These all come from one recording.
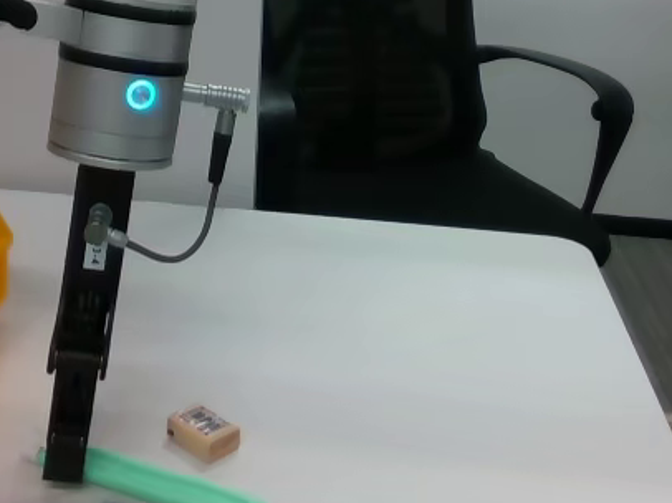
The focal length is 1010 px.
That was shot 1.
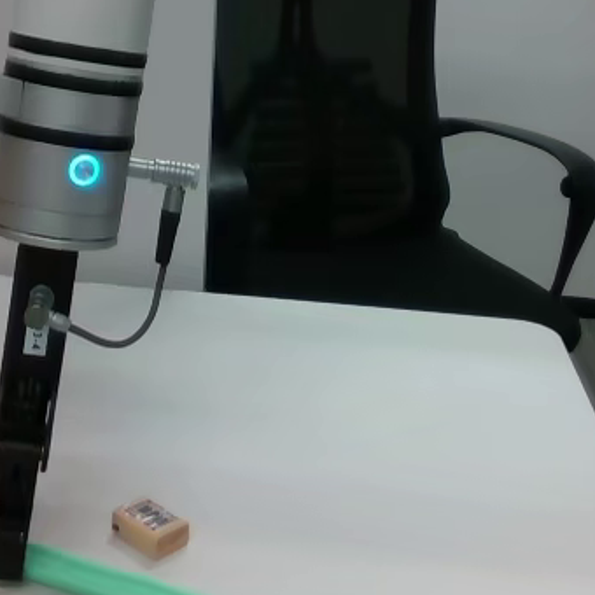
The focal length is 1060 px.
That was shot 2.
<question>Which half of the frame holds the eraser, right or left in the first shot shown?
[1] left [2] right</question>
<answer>1</answer>
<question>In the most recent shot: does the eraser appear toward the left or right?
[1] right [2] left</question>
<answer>2</answer>
